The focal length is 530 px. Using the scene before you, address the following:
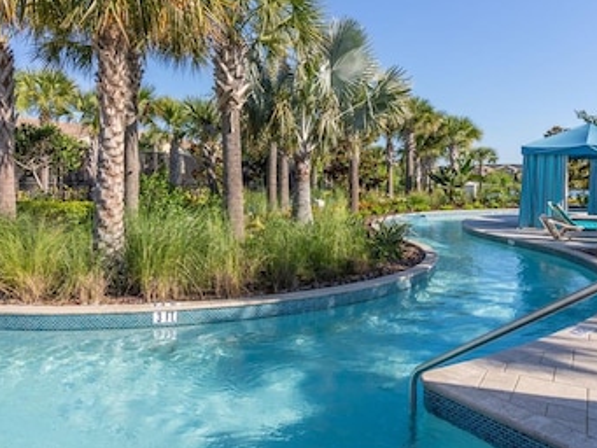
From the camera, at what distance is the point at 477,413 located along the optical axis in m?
3.59

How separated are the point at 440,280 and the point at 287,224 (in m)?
3.02

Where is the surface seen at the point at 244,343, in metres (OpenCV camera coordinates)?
(-0.62, 1.38, 6.15)

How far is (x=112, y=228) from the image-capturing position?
737 centimetres

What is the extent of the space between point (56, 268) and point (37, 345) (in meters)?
1.27

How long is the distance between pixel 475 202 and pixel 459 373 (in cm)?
2513

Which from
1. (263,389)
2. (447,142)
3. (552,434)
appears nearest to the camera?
(552,434)

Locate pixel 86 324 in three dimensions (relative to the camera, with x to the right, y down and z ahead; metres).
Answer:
(-2.51, 1.19, 6.36)

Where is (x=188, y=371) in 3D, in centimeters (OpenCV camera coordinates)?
(-111, 148, 539)

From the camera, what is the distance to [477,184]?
97.7 ft

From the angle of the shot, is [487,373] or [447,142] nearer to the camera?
[487,373]

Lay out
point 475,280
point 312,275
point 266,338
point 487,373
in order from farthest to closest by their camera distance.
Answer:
point 475,280 > point 312,275 > point 266,338 > point 487,373

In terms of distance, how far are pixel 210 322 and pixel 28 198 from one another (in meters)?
13.1

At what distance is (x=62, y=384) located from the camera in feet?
16.5

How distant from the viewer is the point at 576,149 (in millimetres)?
14928

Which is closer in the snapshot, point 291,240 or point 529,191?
point 291,240

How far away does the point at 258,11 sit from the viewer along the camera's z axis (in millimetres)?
9345

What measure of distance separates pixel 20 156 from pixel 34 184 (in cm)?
357

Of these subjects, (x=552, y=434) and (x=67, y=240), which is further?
(x=67, y=240)

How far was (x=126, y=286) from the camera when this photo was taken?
719 cm

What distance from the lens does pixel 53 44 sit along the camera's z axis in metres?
10.5

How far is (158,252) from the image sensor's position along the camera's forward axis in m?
7.08

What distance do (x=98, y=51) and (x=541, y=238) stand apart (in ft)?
38.1
